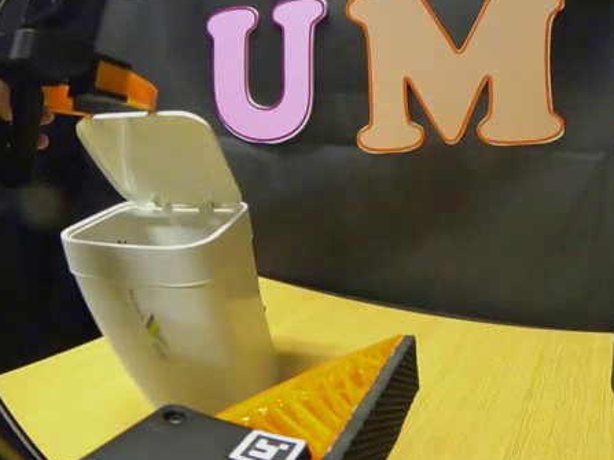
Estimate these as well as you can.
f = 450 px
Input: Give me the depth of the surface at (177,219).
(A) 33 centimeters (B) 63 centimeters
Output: B
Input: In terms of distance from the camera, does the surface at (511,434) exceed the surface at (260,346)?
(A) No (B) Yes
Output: A
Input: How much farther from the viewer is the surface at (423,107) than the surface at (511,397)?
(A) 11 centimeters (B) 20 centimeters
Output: B
